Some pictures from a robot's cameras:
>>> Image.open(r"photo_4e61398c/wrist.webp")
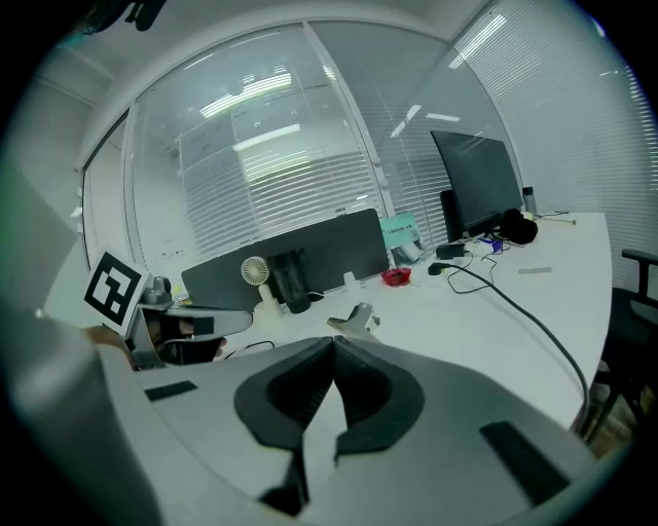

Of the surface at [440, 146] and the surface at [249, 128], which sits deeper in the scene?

the surface at [249, 128]

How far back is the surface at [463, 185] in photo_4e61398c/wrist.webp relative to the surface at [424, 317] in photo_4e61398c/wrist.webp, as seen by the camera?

142 millimeters

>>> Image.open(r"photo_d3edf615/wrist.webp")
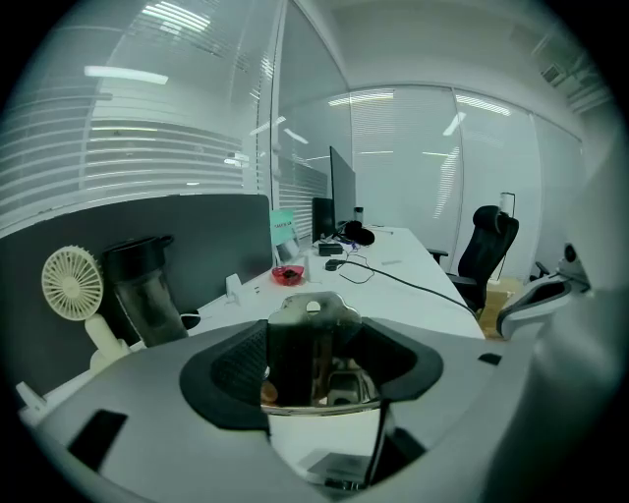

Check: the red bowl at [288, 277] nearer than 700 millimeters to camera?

yes

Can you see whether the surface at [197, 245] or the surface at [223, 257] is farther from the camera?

the surface at [223, 257]

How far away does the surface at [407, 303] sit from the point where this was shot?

313 millimeters

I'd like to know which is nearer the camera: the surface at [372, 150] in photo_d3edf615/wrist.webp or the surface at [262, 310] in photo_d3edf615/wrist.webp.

the surface at [262, 310] in photo_d3edf615/wrist.webp

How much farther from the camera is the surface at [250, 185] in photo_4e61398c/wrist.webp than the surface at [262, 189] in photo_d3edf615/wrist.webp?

78 millimeters

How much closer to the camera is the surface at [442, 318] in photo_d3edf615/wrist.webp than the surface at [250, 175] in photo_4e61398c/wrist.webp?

279 millimeters

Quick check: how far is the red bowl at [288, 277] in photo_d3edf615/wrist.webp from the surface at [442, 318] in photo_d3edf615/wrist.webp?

393 millimeters

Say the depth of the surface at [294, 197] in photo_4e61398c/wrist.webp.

547 millimeters

